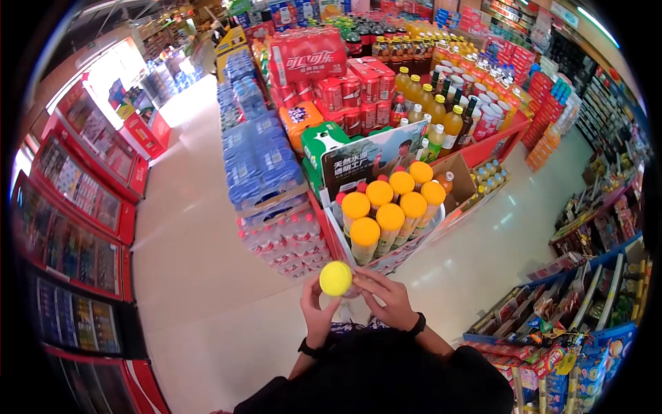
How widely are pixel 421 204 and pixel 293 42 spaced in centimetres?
59.3

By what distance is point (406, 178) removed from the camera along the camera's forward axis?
514 mm

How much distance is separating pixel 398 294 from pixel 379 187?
10.14 inches

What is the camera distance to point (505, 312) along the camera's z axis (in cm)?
115.6

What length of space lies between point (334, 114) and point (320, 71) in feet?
0.548

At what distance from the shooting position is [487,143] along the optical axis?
1038 mm

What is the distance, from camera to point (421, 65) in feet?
3.588

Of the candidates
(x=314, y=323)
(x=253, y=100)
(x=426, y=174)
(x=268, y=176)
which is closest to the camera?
(x=314, y=323)

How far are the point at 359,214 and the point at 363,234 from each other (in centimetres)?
5.0

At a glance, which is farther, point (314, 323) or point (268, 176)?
point (268, 176)

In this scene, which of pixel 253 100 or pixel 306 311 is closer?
pixel 306 311

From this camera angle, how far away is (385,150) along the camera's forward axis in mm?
543

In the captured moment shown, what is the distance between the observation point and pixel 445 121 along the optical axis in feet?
2.325

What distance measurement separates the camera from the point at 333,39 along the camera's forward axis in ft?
1.595

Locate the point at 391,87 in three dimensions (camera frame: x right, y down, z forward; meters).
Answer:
(0.198, -0.432, 0.655)

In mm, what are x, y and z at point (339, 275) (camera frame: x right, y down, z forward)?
(7, 121, 366)

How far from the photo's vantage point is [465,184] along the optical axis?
0.798m

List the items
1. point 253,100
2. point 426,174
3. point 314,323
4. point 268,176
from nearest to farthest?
point 314,323, point 426,174, point 268,176, point 253,100

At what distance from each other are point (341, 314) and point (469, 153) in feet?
4.412

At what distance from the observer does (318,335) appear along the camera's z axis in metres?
0.376

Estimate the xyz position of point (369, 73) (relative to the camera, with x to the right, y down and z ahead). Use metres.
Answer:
(0.115, -0.461, 0.616)

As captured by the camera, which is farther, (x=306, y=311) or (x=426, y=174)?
(x=426, y=174)

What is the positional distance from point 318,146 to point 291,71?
269mm
